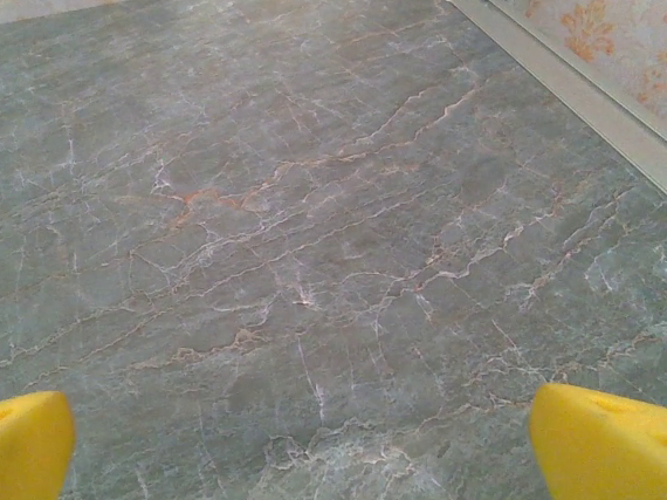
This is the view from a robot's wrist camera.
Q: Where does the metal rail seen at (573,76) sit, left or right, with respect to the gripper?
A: Right, I think.
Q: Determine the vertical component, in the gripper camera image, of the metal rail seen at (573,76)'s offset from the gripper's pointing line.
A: Looks like 37 mm up.
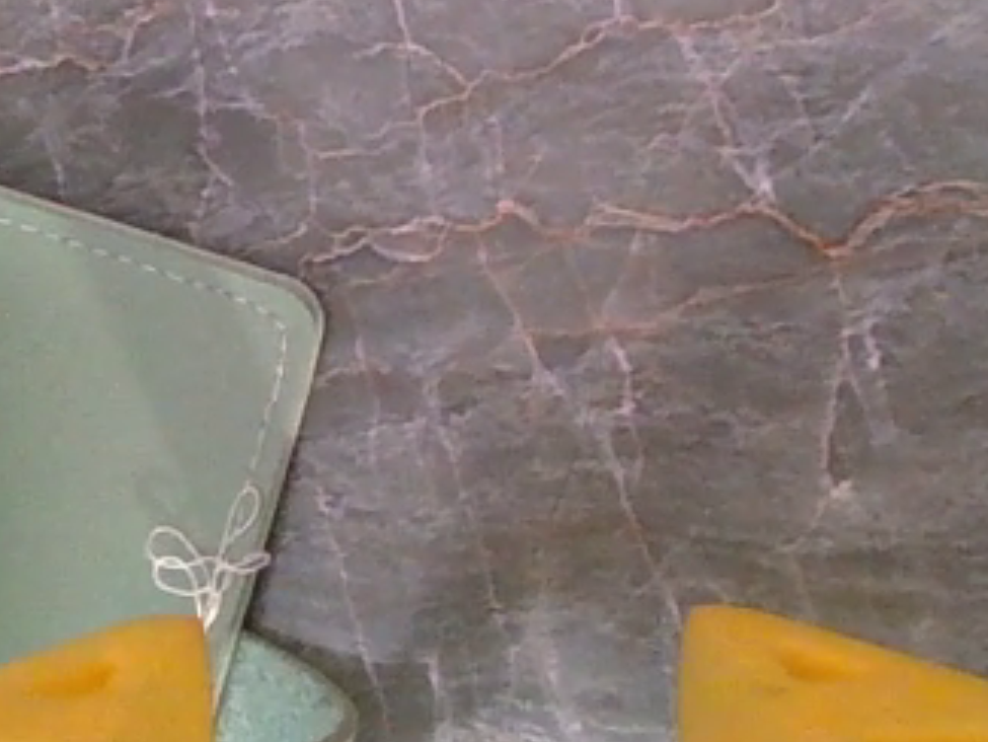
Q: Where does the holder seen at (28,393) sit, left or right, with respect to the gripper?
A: Left, I think.
